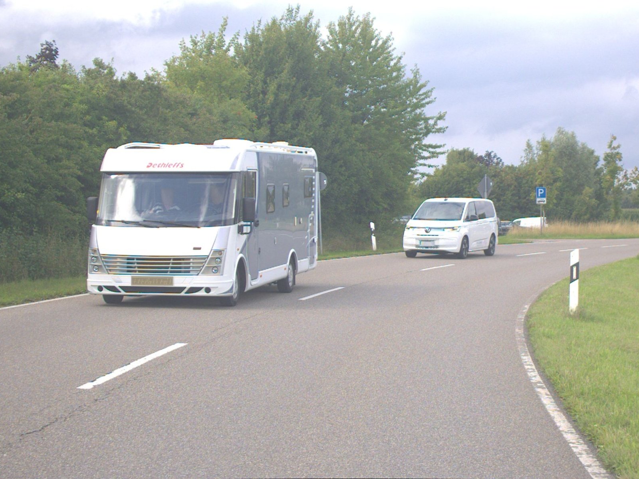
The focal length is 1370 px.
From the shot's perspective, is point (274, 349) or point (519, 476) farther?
point (274, 349)

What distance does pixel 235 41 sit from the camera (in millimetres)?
54584

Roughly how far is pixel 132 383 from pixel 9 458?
3.50 m

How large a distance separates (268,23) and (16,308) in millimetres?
31699

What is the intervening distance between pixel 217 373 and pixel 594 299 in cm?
1206

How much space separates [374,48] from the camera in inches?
2180

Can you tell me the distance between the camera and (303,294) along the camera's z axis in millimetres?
24061

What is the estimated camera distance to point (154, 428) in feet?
31.4

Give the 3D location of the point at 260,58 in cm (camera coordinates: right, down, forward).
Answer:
(-216, -653, 4970)

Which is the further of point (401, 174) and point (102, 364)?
point (401, 174)

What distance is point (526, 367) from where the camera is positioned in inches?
541

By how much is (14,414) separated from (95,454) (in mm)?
1629

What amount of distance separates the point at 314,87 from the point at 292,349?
1466 inches

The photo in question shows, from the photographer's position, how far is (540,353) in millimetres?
15196

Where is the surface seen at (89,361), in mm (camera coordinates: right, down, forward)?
(-2253, 1183, 13424)

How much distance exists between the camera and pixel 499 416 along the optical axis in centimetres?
1036

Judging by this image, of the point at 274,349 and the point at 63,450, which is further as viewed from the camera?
the point at 274,349

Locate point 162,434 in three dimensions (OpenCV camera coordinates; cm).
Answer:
(-107, 132, 932)

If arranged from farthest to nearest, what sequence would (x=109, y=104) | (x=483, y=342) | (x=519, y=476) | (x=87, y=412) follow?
(x=109, y=104)
(x=483, y=342)
(x=87, y=412)
(x=519, y=476)

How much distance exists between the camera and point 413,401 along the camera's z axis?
437 inches

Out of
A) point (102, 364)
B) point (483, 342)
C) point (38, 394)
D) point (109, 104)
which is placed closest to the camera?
point (38, 394)

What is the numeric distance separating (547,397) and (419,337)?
5.09m

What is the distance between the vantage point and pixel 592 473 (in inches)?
322
